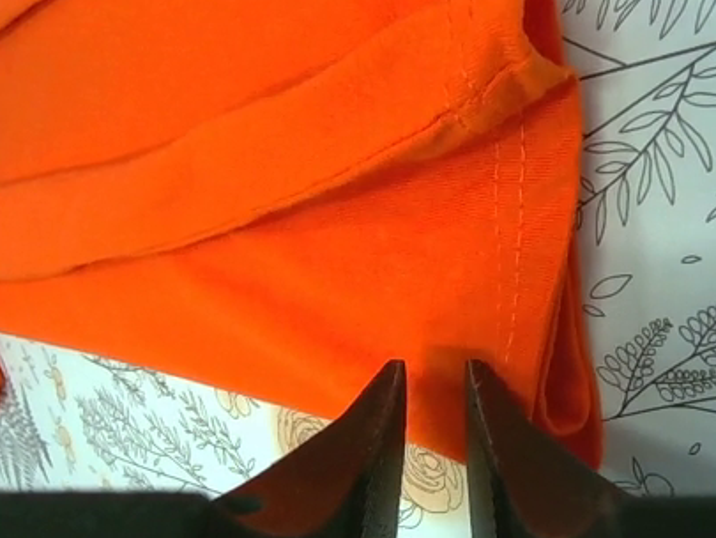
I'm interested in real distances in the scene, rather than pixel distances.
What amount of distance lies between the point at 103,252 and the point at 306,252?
10.0 centimetres

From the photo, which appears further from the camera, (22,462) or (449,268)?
(22,462)

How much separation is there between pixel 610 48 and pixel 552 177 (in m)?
0.024

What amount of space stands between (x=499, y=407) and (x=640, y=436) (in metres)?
0.034

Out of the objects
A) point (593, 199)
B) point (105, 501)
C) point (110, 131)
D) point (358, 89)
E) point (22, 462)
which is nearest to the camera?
point (105, 501)

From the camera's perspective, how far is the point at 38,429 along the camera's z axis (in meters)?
0.391

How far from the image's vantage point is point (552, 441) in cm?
9.5

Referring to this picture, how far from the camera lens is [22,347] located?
374 mm

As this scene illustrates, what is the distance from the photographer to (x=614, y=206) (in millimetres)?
117

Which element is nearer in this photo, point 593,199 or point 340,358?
point 593,199

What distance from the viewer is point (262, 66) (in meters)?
0.178

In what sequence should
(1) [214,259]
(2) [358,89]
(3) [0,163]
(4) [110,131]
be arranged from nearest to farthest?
1. (2) [358,89]
2. (1) [214,259]
3. (4) [110,131]
4. (3) [0,163]

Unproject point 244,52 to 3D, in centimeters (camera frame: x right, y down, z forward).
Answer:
(-2.8, -5.5, 18.2)

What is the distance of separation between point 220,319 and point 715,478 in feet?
0.484

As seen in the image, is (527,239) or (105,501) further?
(527,239)

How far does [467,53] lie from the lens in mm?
122

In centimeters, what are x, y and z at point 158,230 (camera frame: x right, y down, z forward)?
(-6.1, -1.2, 22.2)

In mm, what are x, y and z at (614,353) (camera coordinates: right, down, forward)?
(48, 16, 124)

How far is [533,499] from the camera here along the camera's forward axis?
74mm

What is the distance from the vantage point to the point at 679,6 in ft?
0.333

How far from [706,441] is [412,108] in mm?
82

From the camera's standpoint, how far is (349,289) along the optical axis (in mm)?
173
